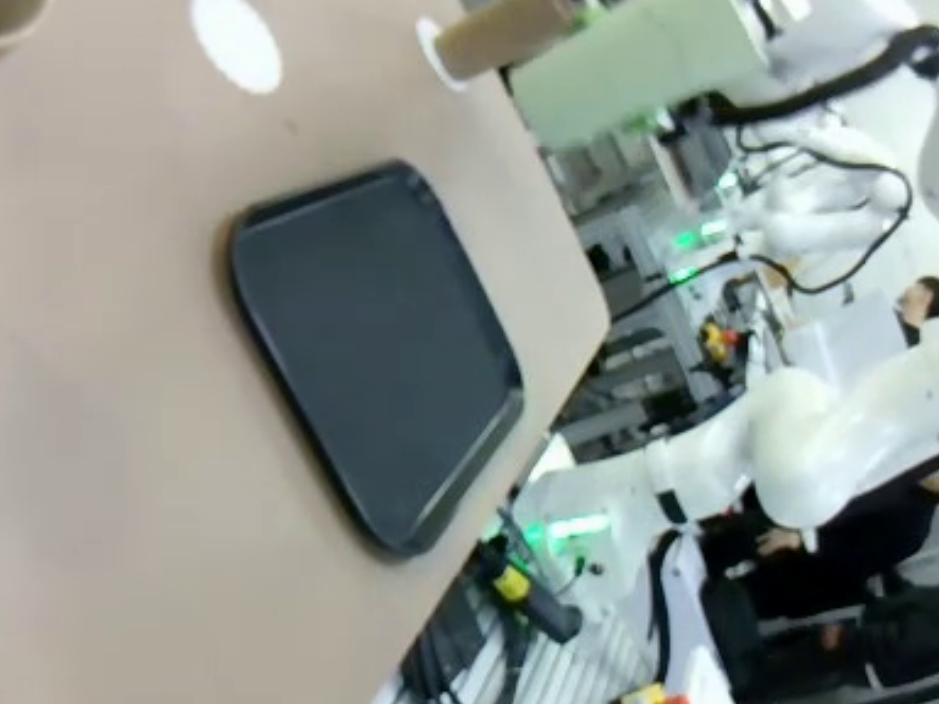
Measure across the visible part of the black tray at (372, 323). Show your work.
Actual span ≈ 26.2 cm
Edges: (308, 192), (461, 498)
Span in pixels = √((461 − 308)² + (498 − 192)²) = 342 px
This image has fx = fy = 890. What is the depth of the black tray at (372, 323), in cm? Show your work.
Depth = focal length × actual span ÷ span in pixels = 890 × 26.2 ÷ 342 = 68.2 cm
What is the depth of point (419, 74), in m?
0.916
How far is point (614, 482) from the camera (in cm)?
111.3
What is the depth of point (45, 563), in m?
0.366
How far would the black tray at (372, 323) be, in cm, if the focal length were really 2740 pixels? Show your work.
Depth = focal length × actual span ÷ span in pixels = 2740 × 26.2 ÷ 342 = 209.9 cm
